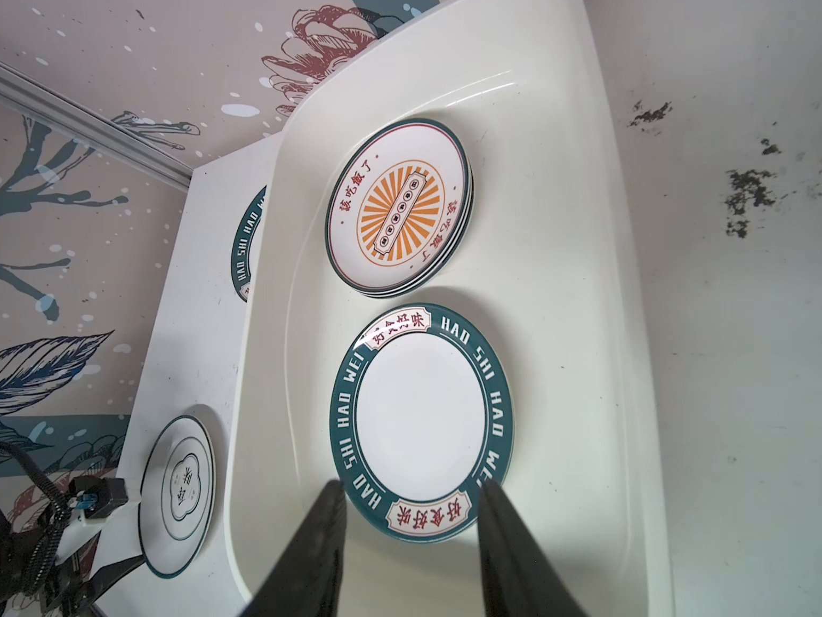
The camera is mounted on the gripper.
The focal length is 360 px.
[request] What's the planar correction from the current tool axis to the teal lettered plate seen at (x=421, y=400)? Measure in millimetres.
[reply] 12 right and 137 down
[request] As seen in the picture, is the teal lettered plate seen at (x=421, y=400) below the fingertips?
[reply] no
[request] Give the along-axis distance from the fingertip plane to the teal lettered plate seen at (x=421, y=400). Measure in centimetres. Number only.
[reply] 18.4
